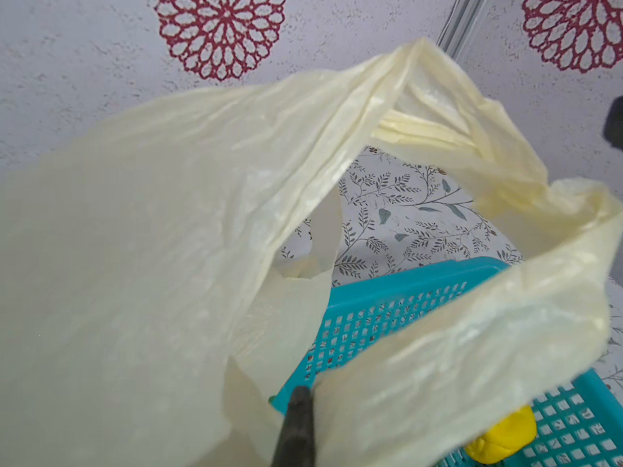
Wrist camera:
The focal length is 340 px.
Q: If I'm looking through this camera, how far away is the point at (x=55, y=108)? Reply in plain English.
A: The point at (x=55, y=108) sits 38.8 centimetres from the camera.
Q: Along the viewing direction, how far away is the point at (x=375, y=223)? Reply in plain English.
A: Along the camera's viewing axis, the point at (x=375, y=223) is 47.3 centimetres out.
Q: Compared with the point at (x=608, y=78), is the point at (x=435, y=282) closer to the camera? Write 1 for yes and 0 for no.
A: 1
